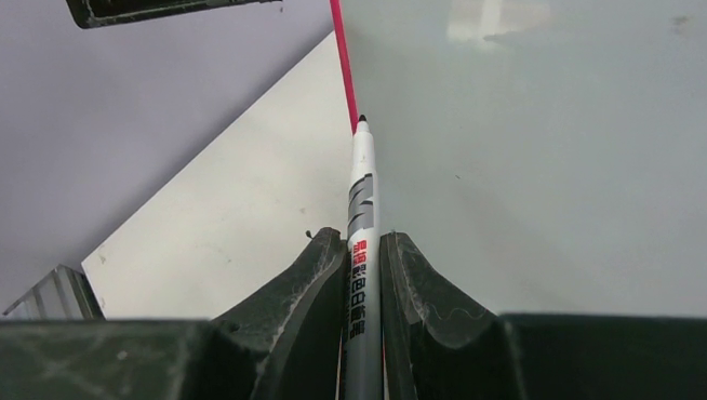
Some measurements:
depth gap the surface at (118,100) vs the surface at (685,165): 0.42 m.
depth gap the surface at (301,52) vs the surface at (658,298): 0.50 m.
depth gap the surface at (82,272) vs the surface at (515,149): 0.42 m.
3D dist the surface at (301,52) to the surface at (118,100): 0.27 m.
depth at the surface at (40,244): 0.61 m.
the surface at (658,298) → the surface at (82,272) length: 0.65 m.
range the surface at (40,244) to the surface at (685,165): 0.69 m.
